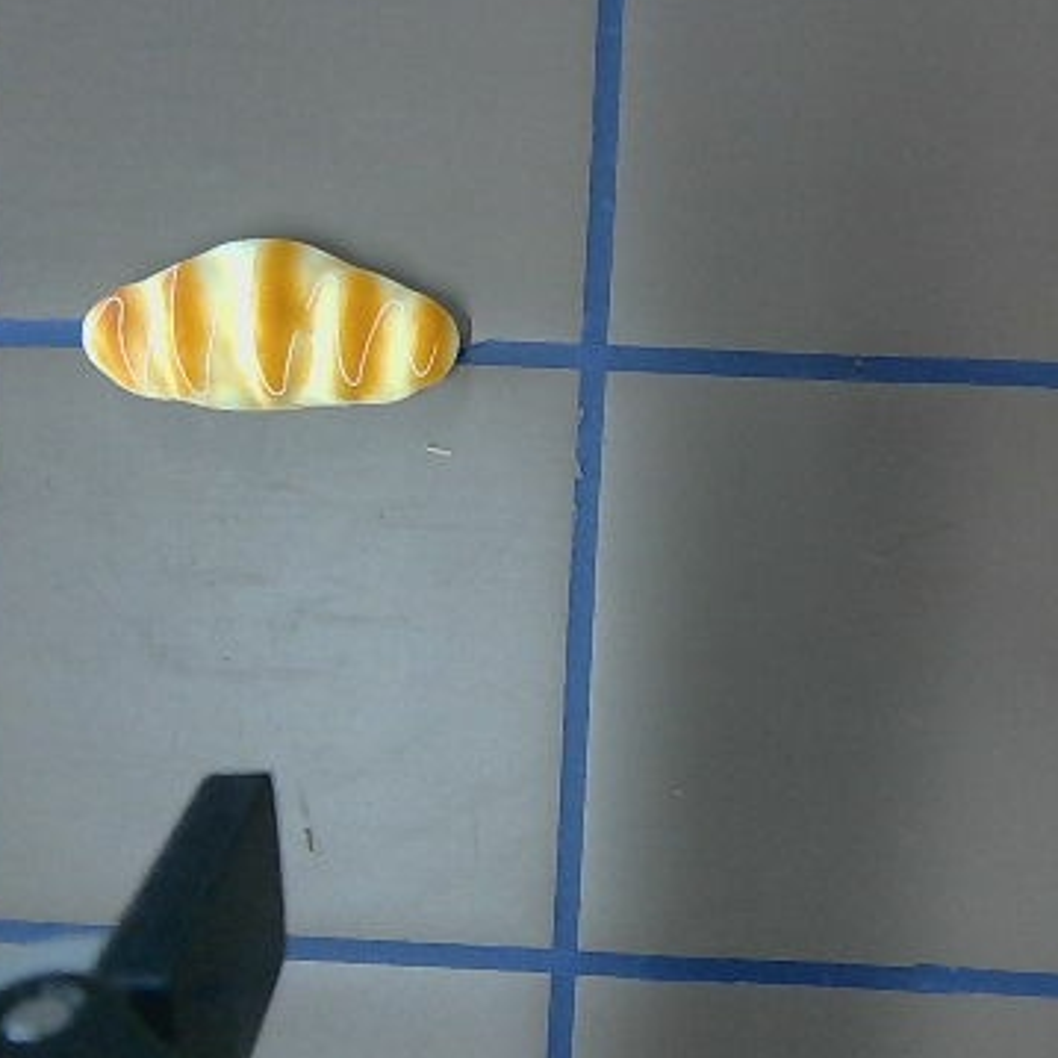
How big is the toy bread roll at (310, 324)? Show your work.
Physical size ≈ 13.0 cm
Edges: (83, 324), (458, 324)
Size in pixels = 458 − 83 = 375 px
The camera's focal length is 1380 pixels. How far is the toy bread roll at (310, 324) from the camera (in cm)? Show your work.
Distance from the camera = focal length × physical size / size in pixels = 1380 × 13.0 / 375 = 47.8 cm
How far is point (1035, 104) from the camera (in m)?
0.487
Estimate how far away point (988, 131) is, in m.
0.488
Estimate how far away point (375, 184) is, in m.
0.496
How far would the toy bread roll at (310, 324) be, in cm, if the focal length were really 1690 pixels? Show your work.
Distance from the camera = focal length × physical size / size in pixels = 1690 × 13.0 / 375 = 58.6 cm
